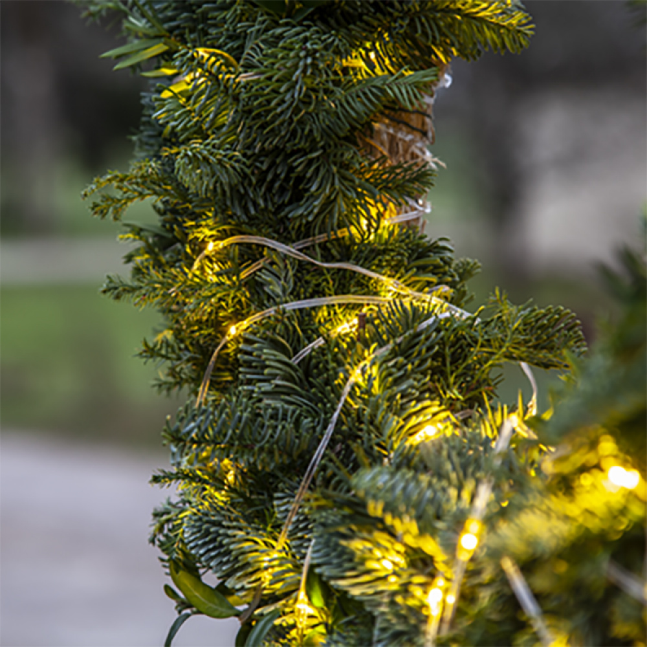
How much distance separates the camera from the dark green leaf seen at (142,55)?
A. 1009 mm B. 521 mm
Answer: B
